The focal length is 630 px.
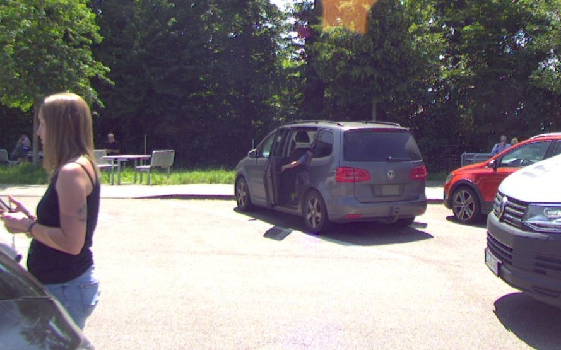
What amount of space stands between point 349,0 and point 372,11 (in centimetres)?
80

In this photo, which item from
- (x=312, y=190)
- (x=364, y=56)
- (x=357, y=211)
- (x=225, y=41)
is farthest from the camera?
(x=225, y=41)

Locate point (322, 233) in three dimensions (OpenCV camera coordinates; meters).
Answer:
(0.60, 0.80, 9.12)

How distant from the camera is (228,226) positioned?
380 inches

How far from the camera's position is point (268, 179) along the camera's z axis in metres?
9.41

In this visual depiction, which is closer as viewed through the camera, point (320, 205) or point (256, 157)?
point (320, 205)

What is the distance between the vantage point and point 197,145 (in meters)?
27.8

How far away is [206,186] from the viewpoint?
14.7 m

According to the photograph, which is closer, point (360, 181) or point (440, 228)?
point (360, 181)

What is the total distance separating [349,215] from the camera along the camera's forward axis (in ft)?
28.6

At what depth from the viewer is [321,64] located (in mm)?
18779

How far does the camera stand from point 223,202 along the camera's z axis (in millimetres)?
12718

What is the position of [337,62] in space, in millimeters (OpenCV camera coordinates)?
(1663, -3183, 18131)

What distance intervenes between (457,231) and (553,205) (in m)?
4.82

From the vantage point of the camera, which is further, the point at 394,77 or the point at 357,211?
the point at 394,77

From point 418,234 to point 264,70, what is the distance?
62.4ft

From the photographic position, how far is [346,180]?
8762 millimetres

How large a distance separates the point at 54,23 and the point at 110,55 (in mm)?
7918

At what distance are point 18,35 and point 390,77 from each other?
10573 millimetres

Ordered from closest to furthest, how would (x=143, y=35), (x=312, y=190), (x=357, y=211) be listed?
1. (x=357, y=211)
2. (x=312, y=190)
3. (x=143, y=35)

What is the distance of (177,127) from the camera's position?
1111 inches

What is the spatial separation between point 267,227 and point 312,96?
20377 mm

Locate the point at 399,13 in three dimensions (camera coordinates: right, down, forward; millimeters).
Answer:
(3362, -4382, 17325)
